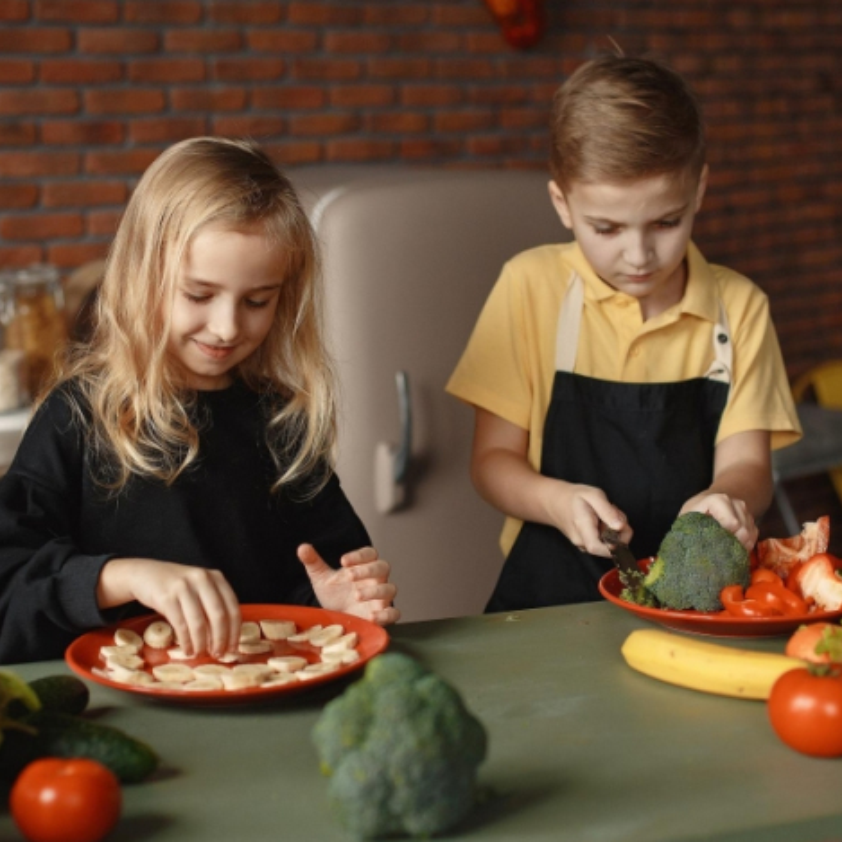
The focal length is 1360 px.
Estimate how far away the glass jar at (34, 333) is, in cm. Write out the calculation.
Edges: (14, 270), (36, 402)
Physical size ≈ 31.8 cm
Size in pixels = √((36 - 14)² + (402 - 270)²) = 134 px
Depth = focal length × physical size / size in pixels = 1360 × 31.8 / 134 = 322.7 cm
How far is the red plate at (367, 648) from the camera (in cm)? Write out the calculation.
Edges: (70, 669), (391, 634)
Physical size ≈ 35.6 cm
Size in pixels = √((391 - 70)² + (669 - 634)²) = 323 px
Depth = focal length × physical size / size in pixels = 1360 × 35.6 / 323 = 149.9 cm
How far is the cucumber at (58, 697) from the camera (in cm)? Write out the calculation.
Edges: (28, 685), (89, 693)
Physical size ≈ 6.0 cm
Size in pixels = √((89 - 28)² + (693 - 685)²) = 62 px
Depth = focal length × physical size / size in pixels = 1360 × 6.0 / 62 = 131.6 cm
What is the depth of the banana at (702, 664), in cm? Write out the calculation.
Edges: (633, 630), (806, 666)
Physical size ≈ 18.2 cm
Size in pixels = √((806 - 633)² + (666 - 630)²) = 177 px
Depth = focal length × physical size / size in pixels = 1360 × 18.2 / 177 = 139.8 cm
